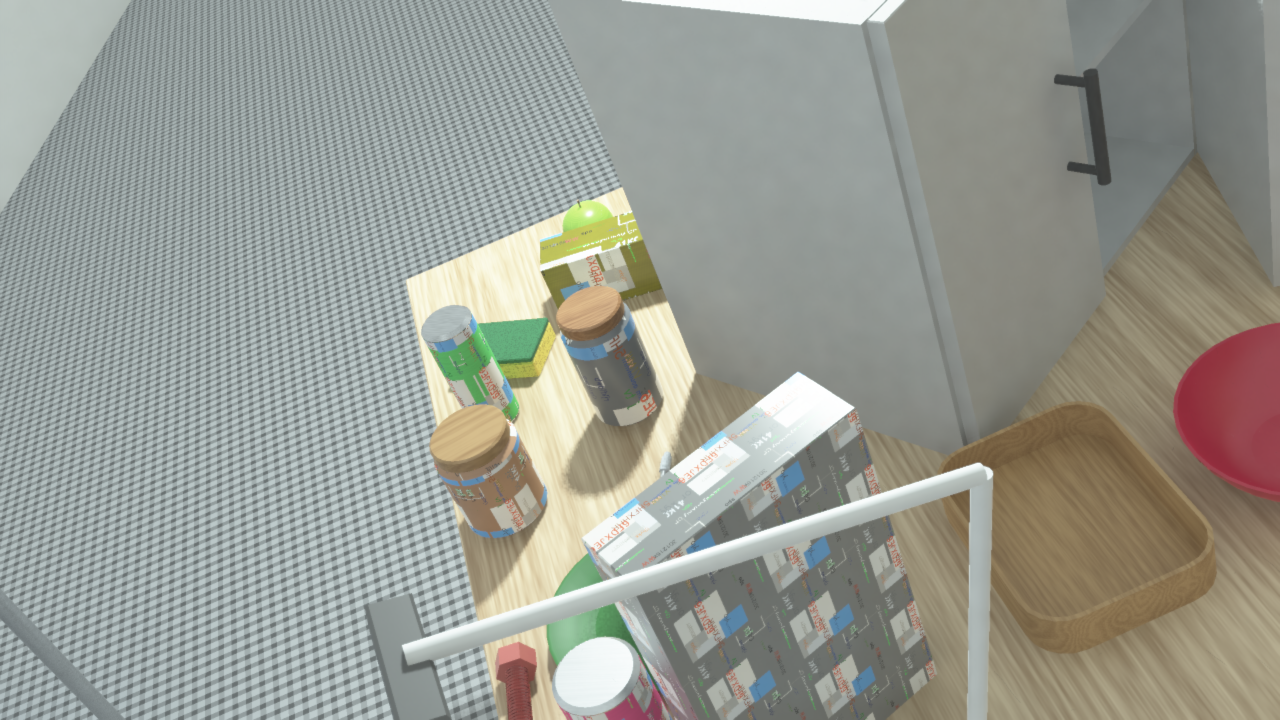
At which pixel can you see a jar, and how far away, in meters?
[488, 471], 1.231 meters

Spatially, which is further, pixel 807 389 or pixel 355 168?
pixel 355 168

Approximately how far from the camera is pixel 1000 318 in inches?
44.41

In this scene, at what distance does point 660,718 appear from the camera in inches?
39.37

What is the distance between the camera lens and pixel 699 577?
2.756 feet

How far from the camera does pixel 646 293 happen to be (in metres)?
1.50

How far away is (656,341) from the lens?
1.43m

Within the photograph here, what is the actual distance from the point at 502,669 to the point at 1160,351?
62.2 cm

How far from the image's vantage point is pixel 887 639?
3.209 ft

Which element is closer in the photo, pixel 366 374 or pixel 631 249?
pixel 631 249

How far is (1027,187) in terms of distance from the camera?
1.11m

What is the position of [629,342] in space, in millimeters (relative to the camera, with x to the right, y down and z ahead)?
(-10, -16, 1292)

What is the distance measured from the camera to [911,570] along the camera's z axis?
3.647ft

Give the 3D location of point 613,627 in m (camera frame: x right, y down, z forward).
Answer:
(-0.022, 0.223, 1.161)

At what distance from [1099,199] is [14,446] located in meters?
2.47

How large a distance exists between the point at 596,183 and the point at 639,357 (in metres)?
1.79

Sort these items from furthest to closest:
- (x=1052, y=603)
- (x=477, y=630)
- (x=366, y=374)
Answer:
(x=366, y=374) → (x=1052, y=603) → (x=477, y=630)

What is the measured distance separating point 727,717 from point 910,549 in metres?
0.28

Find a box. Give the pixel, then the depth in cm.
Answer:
(783, 605), 89.7 cm
